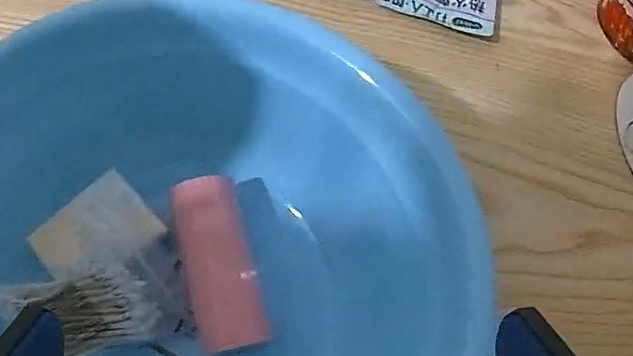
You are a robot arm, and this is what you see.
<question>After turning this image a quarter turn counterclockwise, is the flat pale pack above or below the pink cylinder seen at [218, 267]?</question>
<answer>below</answer>
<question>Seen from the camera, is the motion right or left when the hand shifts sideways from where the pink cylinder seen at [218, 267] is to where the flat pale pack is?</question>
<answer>left</answer>
